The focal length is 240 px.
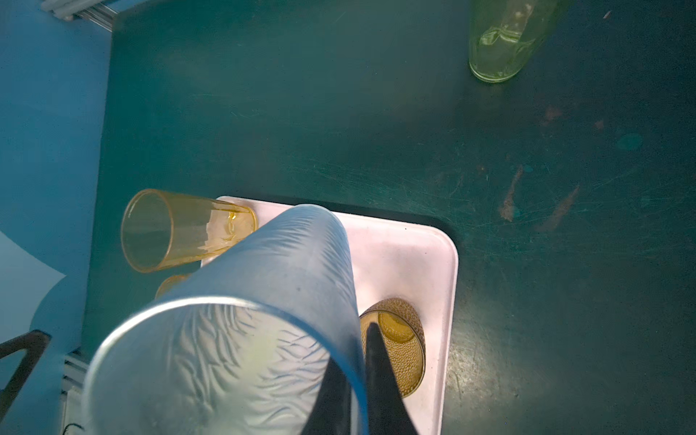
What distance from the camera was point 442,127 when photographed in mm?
299

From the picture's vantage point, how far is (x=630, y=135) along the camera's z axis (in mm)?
237

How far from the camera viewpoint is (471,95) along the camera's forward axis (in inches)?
11.40

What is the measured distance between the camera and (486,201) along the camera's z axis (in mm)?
277

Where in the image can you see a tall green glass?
[505, 40]

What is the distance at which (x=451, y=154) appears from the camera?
29.3 cm

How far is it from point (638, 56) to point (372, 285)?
355 millimetres

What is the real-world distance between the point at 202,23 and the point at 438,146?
0.491 metres

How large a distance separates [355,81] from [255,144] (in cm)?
18.6

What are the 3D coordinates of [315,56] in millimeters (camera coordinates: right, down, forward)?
(-51, -203, 369)

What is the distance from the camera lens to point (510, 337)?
261 millimetres

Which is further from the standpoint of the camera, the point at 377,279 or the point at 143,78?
the point at 143,78

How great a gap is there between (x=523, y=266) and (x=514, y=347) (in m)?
0.080

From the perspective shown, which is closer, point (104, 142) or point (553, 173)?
point (553, 173)

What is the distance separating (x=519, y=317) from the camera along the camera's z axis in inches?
10.22

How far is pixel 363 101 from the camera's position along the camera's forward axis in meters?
0.337

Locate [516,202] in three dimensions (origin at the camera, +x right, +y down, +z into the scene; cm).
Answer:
(18.2, 0.2, 26.7)
